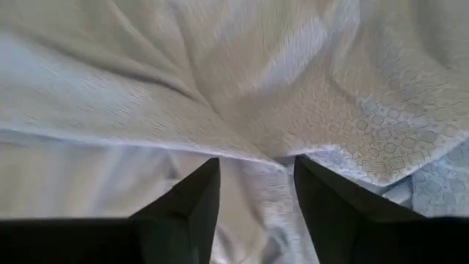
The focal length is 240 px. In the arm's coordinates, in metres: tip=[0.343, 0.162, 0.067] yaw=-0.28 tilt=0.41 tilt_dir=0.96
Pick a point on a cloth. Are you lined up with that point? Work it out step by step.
Cloth: at (147, 83)
Going straight down, the gripper lands at: (236, 160)
Error right in the picture ≈ -0.064 m
Error up in the picture ≈ 0.055 m
Picture right, in the arm's axes = (cos(yaw), sin(yaw)) = (cos(-0.28), sin(-0.28)) = (0.961, -0.276)
Picture up, in the arm's axes = (-sin(yaw), cos(yaw)) = (0.276, 0.961)
Move = error right × picture right + error up × picture up = -0.064 × (0.961, -0.276) + 0.055 × (0.276, 0.961) = (-0.046, 0.071) m
New position = tip + move = (0.343, 0.162) + (-0.046, 0.071) = (0.297, 0.233) m
Length of the move = √((-0.046)² + 0.071²) = 0.085 m
Lined up (within 0.02 m)? 0.085 ≥ 0.02, so no
